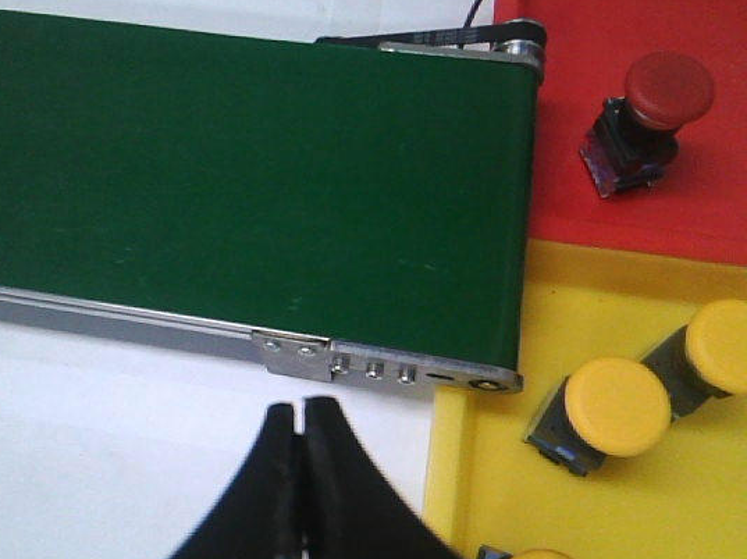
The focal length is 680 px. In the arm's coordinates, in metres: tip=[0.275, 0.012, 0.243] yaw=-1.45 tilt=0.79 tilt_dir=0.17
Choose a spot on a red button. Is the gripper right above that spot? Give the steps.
Red button: at (668, 85)
Going straight down, the gripper lands at: (341, 539)
Offset right in the image ≈ 0.155 m
Offset up in the image ≈ 0.183 m
Image right, in the arm's axes = (cos(yaw), sin(yaw)) = (cos(-1.45), sin(-1.45)) = (0.121, -0.993)
Image up, in the arm's axes = (-sin(yaw), cos(yaw)) = (0.993, 0.121)
Move = offset right × image right + offset up × image up = 0.155 × (0.121, -0.993) + 0.183 × (0.993, 0.121) = (0.200, -0.132) m
Goal = tip + move = (0.275, 0.012) + (0.200, -0.132) = (0.475, -0.120) m
Length of the move = √(0.200² + (-0.132)²) = 0.240 m
Lined up (within 0.02 m)? 0.240 ≥ 0.02, so no
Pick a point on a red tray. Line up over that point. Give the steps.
Red tray: at (612, 6)
Going straight down, the gripper lands at: (341, 539)
Offset right in the image ≈ 0.176 m
Offset up in the image ≈ 0.297 m
Image right, in the arm's axes = (cos(yaw), sin(yaw)) = (cos(-1.45), sin(-1.45)) = (0.121, -0.993)
Image up, in the arm's axes = (-sin(yaw), cos(yaw)) = (0.993, 0.121)
Move = offset right × image right + offset up × image up = 0.176 × (0.121, -0.993) + 0.297 × (0.993, 0.121) = (0.316, -0.139) m
Goal = tip + move = (0.275, 0.012) + (0.316, -0.139) = (0.591, -0.127) m
Length of the move = √(0.316² + (-0.139)²) = 0.345 m
Lined up to begin with (within 0.02 m)? 0.345 ≥ 0.02, so no
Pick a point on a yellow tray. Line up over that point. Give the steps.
Yellow tray: at (655, 520)
Going straight down, the gripper lands at: (341, 539)
Offset right in the image ≈ 0.143 m
Offset up in the image ≈ 0.006 m
Image right, in the arm's axes = (cos(yaw), sin(yaw)) = (cos(-1.45), sin(-1.45)) = (0.121, -0.993)
Image up, in the arm's axes = (-sin(yaw), cos(yaw)) = (0.993, 0.121)
Move = offset right × image right + offset up × image up = 0.143 × (0.121, -0.993) + 0.006 × (0.993, 0.121) = (0.023, -0.141) m
Goal = tip + move = (0.275, 0.012) + (0.023, -0.141) = (0.298, -0.129) m
Length of the move = √(0.023² + (-0.141)²) = 0.143 m
Lined up to begin with (within 0.02 m)? 0.143 ≥ 0.02, so no
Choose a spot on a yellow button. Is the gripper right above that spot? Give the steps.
Yellow button: at (615, 398)
Going straight down, the gripper lands at: (341, 539)
Offset right in the image ≈ 0.108 m
Offset up in the image ≈ 0.043 m
Image right, in the arm's axes = (cos(yaw), sin(yaw)) = (cos(-1.45), sin(-1.45)) = (0.121, -0.993)
Image up, in the arm's axes = (-sin(yaw), cos(yaw)) = (0.993, 0.121)
Move = offset right × image right + offset up × image up = 0.108 × (0.121, -0.993) + 0.043 × (0.993, 0.121) = (0.056, -0.102) m
Goal = tip + move = (0.275, 0.012) + (0.056, -0.102) = (0.331, -0.090) m
Length of the move = √(0.056² + (-0.102)²) = 0.116 m
Lined up (within 0.02 m)? 0.116 ≥ 0.02, so no
